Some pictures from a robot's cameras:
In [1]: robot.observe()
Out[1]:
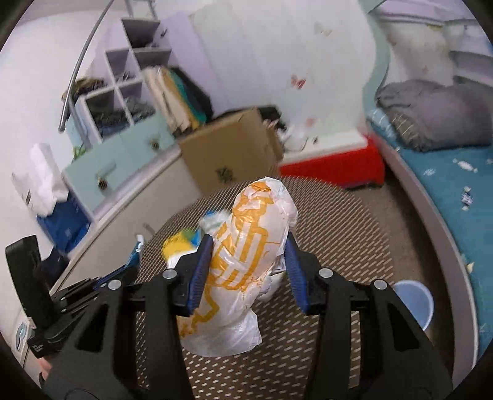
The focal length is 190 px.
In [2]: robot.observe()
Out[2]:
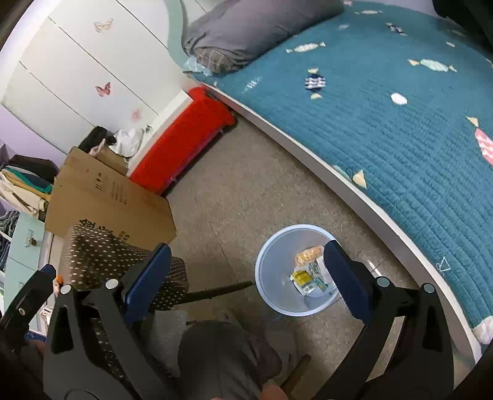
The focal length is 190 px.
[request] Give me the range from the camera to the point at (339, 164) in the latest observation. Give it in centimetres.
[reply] From where the picture was taken, the point at (339, 164) in the latest observation is about 33.4 centimetres away.
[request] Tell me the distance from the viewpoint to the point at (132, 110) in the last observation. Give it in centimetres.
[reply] The camera sees the point at (132, 110) in the last observation at a depth of 113.6 centimetres.
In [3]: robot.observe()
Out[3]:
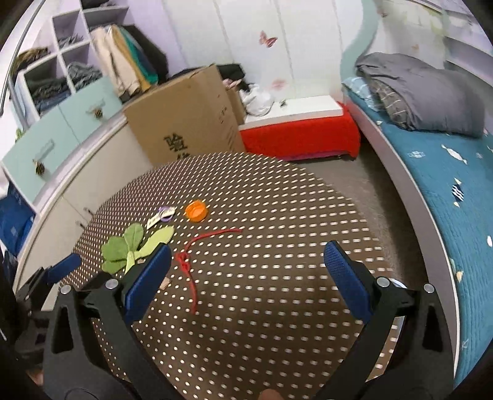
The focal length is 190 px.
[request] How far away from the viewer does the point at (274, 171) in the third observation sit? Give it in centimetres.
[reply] Measured from the camera, the point at (274, 171) in the third observation is 27.6 centimetres away.
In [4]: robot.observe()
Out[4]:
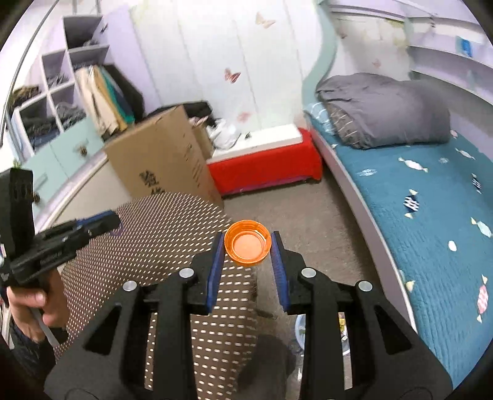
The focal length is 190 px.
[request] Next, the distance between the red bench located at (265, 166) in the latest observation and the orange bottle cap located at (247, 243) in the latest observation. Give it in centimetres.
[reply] A straight line from the red bench located at (265, 166) in the latest observation to the orange bottle cap located at (247, 243) in the latest observation would be 121.8 centimetres long.
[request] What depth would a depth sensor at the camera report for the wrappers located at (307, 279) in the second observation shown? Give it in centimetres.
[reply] The photo places the wrappers located at (307, 279) in the second observation shown at a depth of 63.6 centimetres.
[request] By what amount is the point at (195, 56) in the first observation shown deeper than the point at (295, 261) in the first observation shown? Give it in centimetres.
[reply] With the point at (295, 261) in the first observation shown set to zero depth, the point at (195, 56) in the first observation shown sits at 113.1 centimetres.
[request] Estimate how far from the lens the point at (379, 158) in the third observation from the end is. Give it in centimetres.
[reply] The distance between the lens and the point at (379, 158) in the third observation from the end is 27.8 centimetres.
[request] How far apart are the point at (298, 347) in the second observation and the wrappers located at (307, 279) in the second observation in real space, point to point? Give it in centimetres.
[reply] The Euclidean distance from the point at (298, 347) in the second observation to the wrappers located at (307, 279) in the second observation measures 29.7 centimetres.
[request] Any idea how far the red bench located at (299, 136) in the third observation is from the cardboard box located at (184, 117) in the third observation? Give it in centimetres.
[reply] The Euclidean distance from the red bench located at (299, 136) in the third observation to the cardboard box located at (184, 117) in the third observation measures 71.7 centimetres.
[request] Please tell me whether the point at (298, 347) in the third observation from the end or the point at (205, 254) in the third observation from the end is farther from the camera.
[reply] Measured from the camera, the farther of the point at (298, 347) in the third observation from the end and the point at (205, 254) in the third observation from the end is the point at (205, 254) in the third observation from the end.
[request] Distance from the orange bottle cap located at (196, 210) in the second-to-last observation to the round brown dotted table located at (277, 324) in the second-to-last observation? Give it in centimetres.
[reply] A string stretched from the round brown dotted table located at (277, 324) in the second-to-last observation to the orange bottle cap located at (196, 210) in the second-to-last observation would measure 17.4 centimetres.
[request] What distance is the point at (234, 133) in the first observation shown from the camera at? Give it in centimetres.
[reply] The point at (234, 133) in the first observation shown lies at roughly 92.0 centimetres from the camera.
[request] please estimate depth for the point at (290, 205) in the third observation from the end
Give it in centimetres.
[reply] The estimated depth of the point at (290, 205) in the third observation from the end from the camera is 83.3 centimetres.
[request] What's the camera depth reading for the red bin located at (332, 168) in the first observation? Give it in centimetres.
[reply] The range from the camera to the red bin located at (332, 168) in the first observation is 124.6 centimetres.
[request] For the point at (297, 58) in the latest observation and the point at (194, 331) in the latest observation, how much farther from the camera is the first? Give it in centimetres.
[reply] The front-to-back separation from the point at (194, 331) in the latest observation back to the point at (297, 58) in the latest observation is 89.2 centimetres.
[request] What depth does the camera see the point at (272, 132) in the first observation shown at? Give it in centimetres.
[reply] From where the picture was taken, the point at (272, 132) in the first observation shown is about 128.8 centimetres away.
